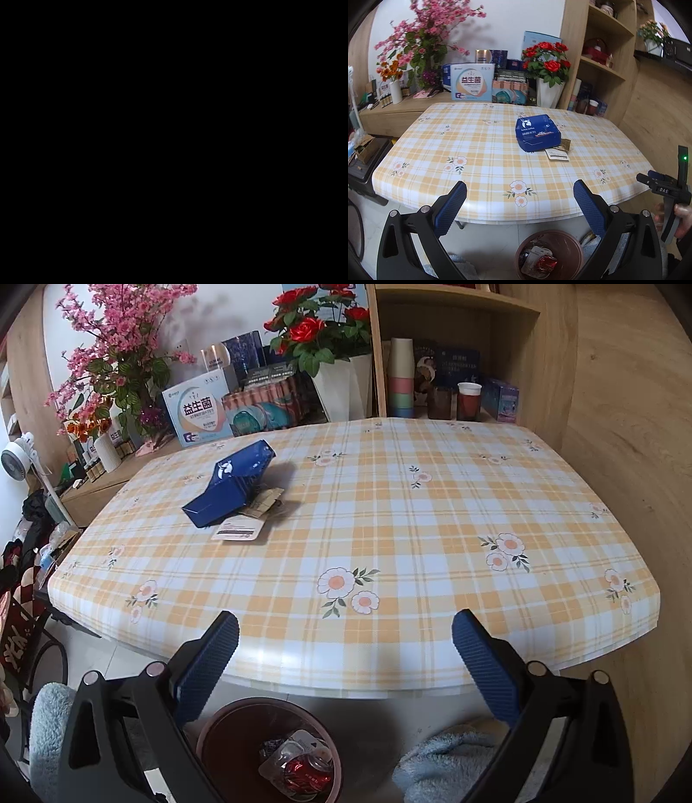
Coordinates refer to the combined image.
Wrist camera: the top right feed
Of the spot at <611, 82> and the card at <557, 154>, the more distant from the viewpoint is the spot at <611, 82>.
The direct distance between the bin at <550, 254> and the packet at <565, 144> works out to 56.1 centimetres.
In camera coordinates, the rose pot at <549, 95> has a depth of 72.1 centimetres.
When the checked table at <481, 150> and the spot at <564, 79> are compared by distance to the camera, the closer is the checked table at <481, 150>.
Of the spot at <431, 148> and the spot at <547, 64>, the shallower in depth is the spot at <431, 148>.
